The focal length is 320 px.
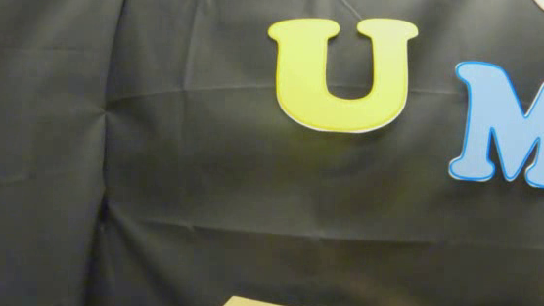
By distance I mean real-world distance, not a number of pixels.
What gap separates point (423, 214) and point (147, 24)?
2.871ft

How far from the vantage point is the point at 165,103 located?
0.746 metres

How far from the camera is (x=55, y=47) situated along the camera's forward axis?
64.2 cm

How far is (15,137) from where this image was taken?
0.558 m

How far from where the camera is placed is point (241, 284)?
69.1 centimetres

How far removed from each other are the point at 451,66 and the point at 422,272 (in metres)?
0.508

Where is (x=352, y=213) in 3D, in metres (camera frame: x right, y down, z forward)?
(0.171, 0.141, 0.631)

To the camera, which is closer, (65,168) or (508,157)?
(508,157)

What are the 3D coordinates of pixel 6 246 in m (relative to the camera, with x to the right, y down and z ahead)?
(-0.629, 0.202, 0.507)

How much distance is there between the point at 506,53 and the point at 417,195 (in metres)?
0.433

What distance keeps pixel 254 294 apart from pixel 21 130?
0.743 m

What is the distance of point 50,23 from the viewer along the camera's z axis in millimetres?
612

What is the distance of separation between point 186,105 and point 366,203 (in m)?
0.486

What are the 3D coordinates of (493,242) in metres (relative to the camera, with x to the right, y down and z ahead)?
(0.482, 0.192, 0.528)

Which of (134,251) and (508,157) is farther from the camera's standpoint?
(134,251)

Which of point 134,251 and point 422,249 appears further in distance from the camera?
point 134,251

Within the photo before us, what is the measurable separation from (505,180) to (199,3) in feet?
2.842

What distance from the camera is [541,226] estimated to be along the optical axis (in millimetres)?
486

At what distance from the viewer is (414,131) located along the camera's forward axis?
0.593 metres

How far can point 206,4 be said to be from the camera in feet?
2.393

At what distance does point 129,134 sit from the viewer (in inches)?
30.64
